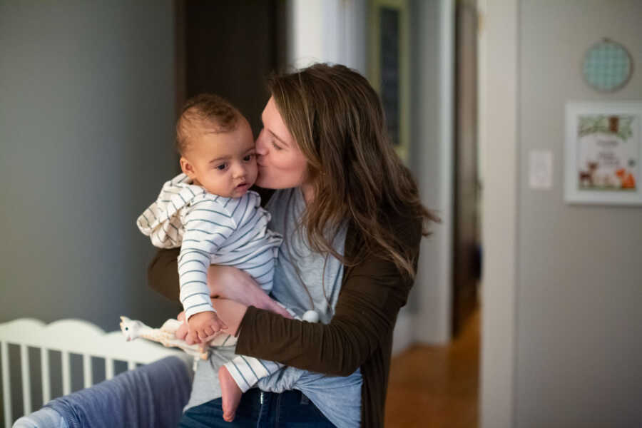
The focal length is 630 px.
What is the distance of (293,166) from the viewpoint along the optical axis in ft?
4.07

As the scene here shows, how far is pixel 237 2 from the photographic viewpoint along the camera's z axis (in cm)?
300

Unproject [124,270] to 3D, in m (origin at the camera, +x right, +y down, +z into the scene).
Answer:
(-0.44, 0.13, 1.41)

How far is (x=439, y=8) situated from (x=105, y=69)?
3.20 m

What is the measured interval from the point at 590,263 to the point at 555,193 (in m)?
0.30

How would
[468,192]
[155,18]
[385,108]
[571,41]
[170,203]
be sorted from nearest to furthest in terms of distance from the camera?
[170,203] → [155,18] → [571,41] → [385,108] → [468,192]

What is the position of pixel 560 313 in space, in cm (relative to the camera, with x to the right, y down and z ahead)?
(96, 40, 254)

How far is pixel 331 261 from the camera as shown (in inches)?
50.5

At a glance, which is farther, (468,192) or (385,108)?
(468,192)

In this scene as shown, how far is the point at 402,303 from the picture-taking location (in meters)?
1.25

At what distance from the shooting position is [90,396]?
1.29 metres

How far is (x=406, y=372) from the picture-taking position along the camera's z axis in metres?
3.76

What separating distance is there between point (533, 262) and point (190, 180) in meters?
1.73

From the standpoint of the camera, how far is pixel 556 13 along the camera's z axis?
2465 mm

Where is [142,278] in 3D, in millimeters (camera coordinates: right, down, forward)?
(-413, 149, 1466)

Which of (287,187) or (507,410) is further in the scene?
(507,410)

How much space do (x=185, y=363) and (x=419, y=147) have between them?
2992 millimetres

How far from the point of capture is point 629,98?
2.40m

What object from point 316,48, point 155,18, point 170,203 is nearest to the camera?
point 170,203

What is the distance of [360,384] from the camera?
127cm

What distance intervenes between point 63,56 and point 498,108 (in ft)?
5.94

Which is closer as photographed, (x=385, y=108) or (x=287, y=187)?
(x=287, y=187)

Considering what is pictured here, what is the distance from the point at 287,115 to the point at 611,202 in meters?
1.71
